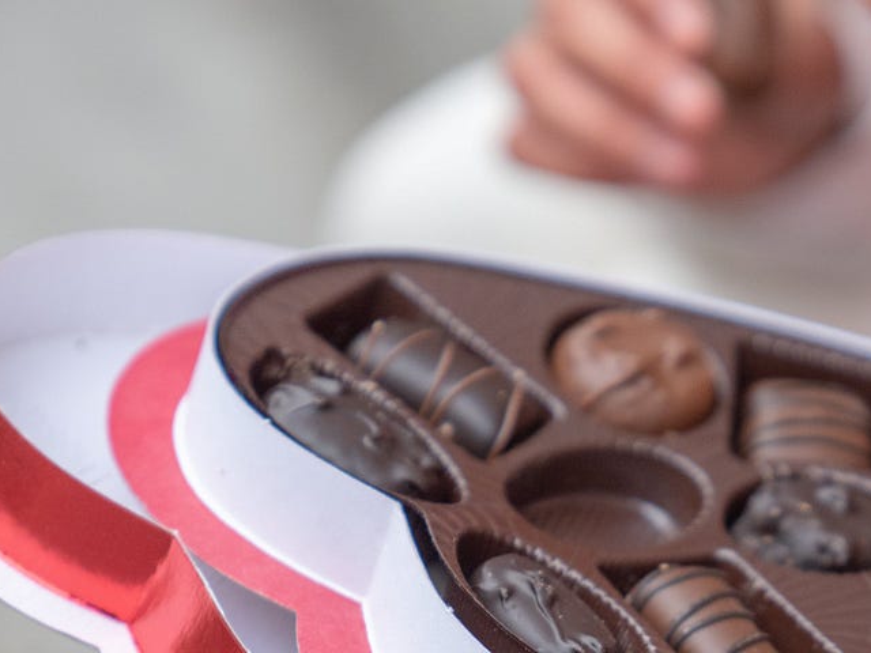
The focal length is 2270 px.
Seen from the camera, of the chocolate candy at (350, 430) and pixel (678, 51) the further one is pixel (678, 51).
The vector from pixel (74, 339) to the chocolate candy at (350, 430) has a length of 52 mm.
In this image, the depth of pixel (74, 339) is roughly 373 mm.
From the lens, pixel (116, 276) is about 373 mm away.
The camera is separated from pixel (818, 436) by 386 mm.
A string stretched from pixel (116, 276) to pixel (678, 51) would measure 178 mm.
